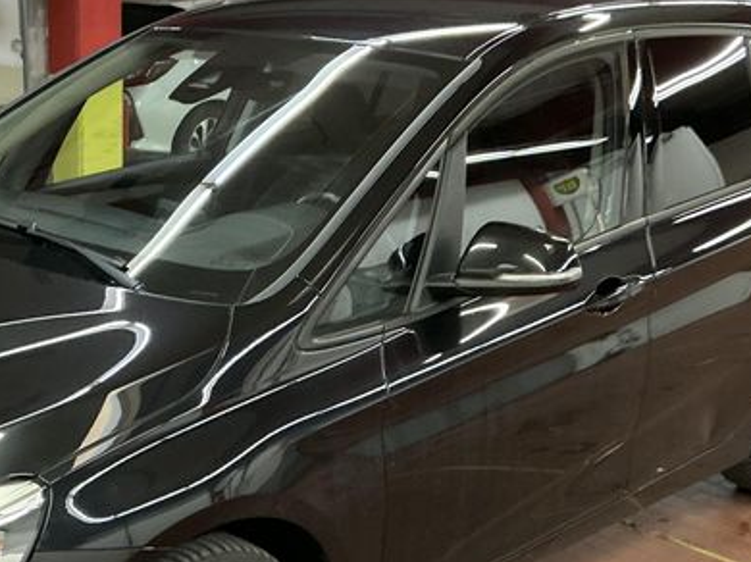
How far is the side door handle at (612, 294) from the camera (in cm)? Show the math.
Edges: (592, 312), (643, 275)
Actual span ≈ 15.2 cm
Span in the image = √((643 − 592)² + (312 − 275)²) = 63 px
Focal length ≈ 1250 px
Distance = focal length × actual span ÷ span in the image = 1250 × 15.2 ÷ 63 = 301.6 cm
